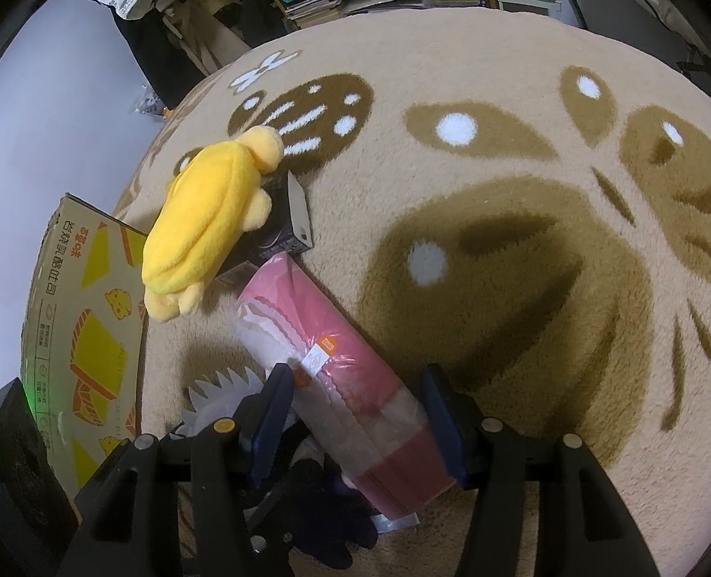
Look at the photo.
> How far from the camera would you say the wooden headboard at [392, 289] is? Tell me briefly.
I can't tell, because I don't see any wooden headboard.
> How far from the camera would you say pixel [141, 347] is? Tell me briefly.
From the viewpoint of this photo, pixel [141, 347] is 7.9 in away.
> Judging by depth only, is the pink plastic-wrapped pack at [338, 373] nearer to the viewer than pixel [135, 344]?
yes
